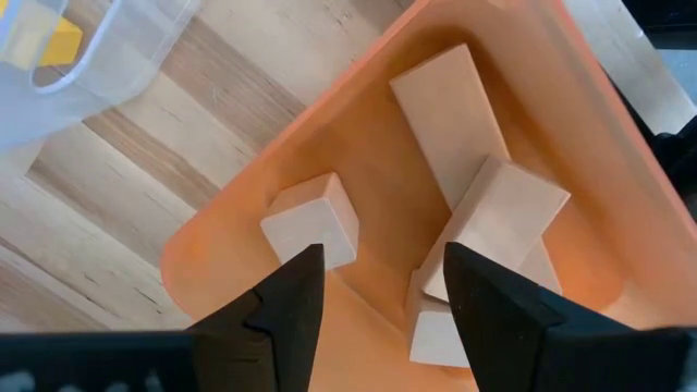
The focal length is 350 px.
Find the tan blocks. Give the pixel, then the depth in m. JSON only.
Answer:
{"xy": [462, 208], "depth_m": 0.139}

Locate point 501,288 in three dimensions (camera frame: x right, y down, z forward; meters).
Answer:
(0.031, 0.019, 0.074)

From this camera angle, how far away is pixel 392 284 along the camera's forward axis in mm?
183

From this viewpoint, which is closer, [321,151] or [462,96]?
[462,96]

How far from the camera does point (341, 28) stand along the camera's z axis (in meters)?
0.137

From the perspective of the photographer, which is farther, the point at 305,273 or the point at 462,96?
the point at 462,96

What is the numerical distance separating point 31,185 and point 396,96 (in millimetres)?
181

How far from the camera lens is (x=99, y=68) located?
0.144 m

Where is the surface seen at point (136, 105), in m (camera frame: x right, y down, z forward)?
(-0.096, -0.040, 0.153)

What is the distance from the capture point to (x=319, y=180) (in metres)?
0.153

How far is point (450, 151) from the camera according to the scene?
137 millimetres

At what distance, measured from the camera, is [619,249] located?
0.162 metres

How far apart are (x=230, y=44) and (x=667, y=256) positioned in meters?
0.184

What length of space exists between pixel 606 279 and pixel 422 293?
0.097 m

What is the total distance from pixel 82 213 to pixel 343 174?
0.438 ft

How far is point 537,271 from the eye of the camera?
0.156 meters

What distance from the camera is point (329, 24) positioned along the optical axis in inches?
5.40

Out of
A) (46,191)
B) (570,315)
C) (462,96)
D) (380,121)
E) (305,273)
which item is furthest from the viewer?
(46,191)
